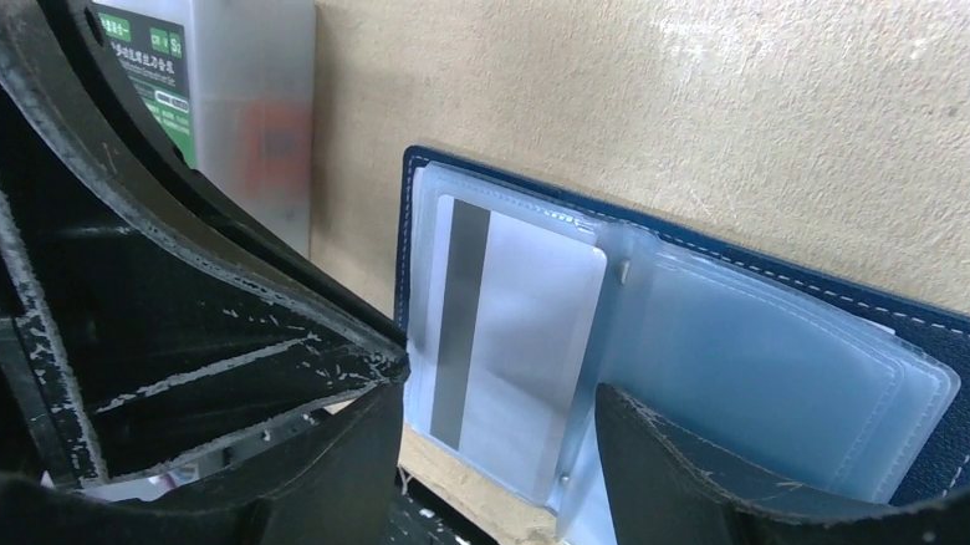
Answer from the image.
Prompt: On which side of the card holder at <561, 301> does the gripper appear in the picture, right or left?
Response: left

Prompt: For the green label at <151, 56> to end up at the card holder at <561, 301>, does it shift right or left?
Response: right

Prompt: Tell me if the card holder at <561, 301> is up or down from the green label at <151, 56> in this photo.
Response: down

